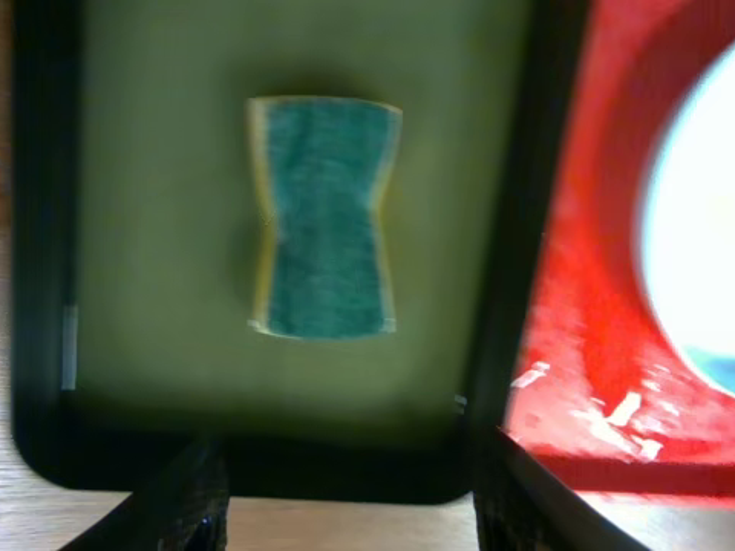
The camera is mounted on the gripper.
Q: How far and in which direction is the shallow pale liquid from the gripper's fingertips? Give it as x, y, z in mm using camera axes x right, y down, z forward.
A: (-77, 9, 125)
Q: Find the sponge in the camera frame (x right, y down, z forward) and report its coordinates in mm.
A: (-11, -50, 181)
